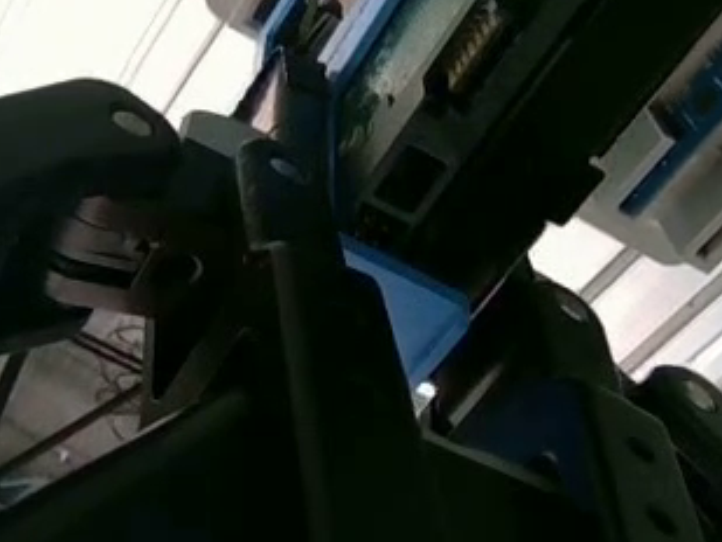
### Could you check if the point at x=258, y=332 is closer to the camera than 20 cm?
Yes

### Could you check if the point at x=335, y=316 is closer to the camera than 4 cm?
No

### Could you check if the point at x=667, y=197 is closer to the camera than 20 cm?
No

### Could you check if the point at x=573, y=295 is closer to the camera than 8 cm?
No

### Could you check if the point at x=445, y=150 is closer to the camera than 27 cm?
Yes

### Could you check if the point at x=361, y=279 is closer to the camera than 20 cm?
Yes

